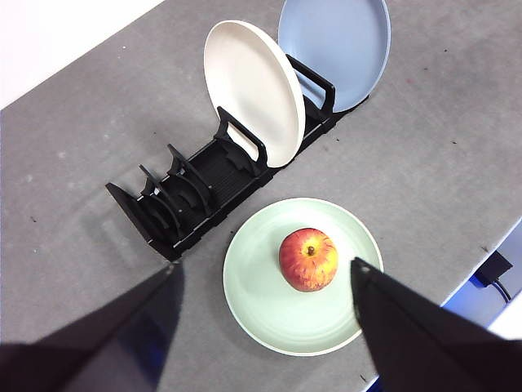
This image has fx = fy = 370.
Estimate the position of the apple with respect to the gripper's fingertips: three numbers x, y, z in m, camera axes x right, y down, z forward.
(0.047, 0.042, 0.291)
